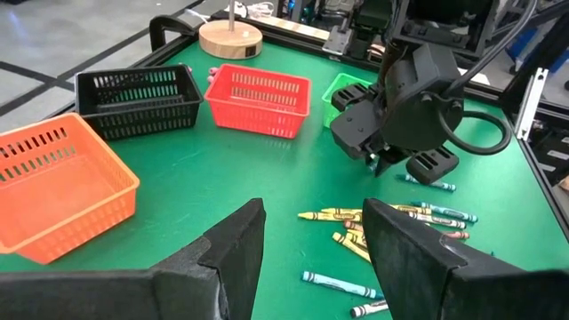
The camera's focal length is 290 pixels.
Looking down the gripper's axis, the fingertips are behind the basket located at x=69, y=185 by 0.208 m.
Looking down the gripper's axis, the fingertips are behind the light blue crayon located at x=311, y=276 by 0.144 m.
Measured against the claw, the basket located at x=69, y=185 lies left.
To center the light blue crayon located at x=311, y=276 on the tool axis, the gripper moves 0.015 m to the right and 0.158 m down.
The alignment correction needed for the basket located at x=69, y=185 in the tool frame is 0.265 m to the left and 0.083 m down.
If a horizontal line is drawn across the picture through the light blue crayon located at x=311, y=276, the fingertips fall above it.
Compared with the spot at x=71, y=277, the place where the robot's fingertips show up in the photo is higher.
